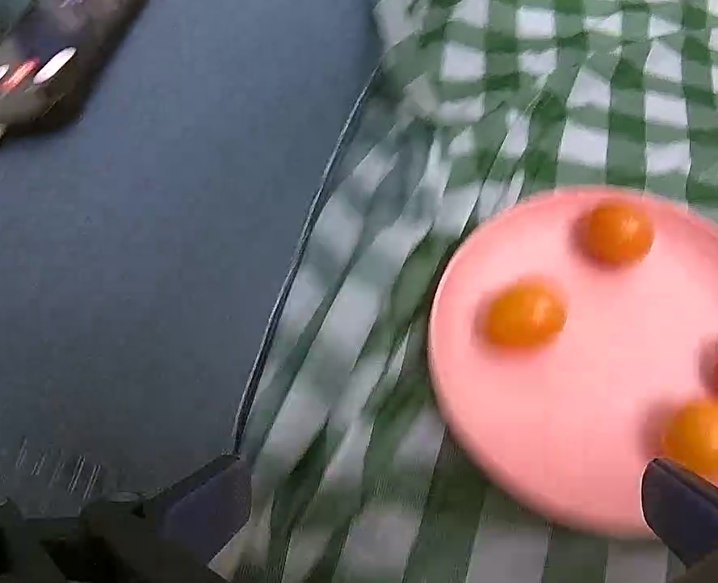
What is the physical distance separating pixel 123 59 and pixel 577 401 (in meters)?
0.266

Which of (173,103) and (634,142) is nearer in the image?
(173,103)

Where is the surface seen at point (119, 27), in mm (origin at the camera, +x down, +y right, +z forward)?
(-118, -111, 237)

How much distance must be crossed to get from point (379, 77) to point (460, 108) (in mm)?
61

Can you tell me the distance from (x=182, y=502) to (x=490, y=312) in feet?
0.717

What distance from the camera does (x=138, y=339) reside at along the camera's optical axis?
0.201 m

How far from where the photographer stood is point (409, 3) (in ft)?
1.341

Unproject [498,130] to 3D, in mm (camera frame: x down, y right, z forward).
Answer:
(-107, 90, 379)

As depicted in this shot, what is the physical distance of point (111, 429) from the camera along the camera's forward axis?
185 millimetres

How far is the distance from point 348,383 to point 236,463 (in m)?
0.148

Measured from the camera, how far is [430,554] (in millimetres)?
245

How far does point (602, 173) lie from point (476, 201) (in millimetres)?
95

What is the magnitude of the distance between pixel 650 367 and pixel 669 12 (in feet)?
1.174

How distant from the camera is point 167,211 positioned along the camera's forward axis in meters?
0.222

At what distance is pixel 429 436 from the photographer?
272mm

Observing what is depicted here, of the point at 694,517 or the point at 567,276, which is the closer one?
the point at 694,517

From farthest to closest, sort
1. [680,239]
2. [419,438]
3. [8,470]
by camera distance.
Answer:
[680,239], [419,438], [8,470]

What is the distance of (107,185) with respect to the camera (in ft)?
0.684

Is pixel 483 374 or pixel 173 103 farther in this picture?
pixel 483 374

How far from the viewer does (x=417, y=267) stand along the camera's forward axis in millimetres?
318

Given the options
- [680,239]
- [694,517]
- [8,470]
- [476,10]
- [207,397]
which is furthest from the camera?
[476,10]

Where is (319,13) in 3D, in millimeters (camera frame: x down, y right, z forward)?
(-158, -27, 318)

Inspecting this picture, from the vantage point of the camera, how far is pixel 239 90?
0.860 ft
